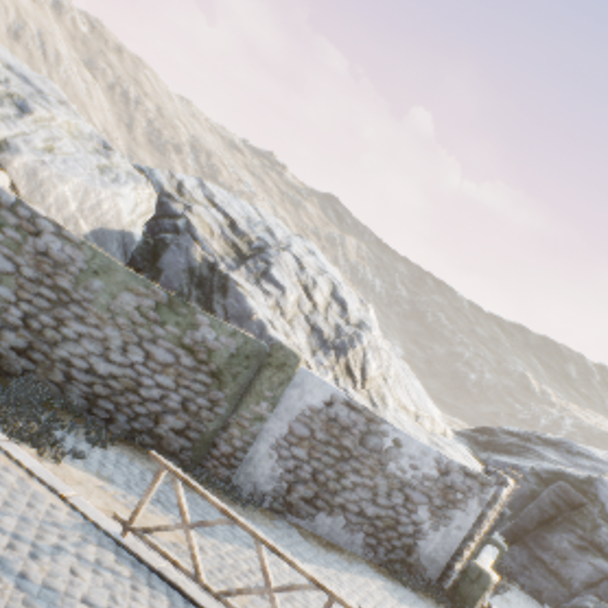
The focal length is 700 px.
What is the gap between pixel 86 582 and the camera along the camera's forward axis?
25.5ft

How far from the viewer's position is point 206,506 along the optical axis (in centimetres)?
1258

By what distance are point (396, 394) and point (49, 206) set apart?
1606 cm

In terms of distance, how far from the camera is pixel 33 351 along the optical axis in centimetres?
1341

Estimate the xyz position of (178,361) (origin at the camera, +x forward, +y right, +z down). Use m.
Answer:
(13.92, -2.43, 1.25)

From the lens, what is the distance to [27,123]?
16.3m

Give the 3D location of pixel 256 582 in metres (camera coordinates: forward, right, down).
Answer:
(10.40, -0.72, 4.39)

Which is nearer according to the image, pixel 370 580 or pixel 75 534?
pixel 75 534

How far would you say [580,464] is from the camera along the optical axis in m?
30.7

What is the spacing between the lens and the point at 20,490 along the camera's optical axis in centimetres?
916

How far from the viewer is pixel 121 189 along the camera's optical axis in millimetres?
17366

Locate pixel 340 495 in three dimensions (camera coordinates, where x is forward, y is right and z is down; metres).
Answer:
(14.79, 0.81, 4.25)

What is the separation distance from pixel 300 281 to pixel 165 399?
35.4ft

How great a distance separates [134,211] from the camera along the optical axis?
17.9 meters

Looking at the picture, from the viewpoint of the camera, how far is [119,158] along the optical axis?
18.8 meters

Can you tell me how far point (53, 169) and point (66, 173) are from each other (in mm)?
320

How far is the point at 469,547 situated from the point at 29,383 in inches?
400

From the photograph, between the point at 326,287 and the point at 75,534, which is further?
the point at 326,287

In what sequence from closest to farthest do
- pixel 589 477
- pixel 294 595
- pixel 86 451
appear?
pixel 294 595 → pixel 86 451 → pixel 589 477

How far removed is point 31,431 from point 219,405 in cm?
408

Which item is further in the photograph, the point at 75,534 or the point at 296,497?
the point at 296,497

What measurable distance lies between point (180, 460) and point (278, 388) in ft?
8.17

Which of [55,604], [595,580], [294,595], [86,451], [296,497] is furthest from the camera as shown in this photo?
[595,580]
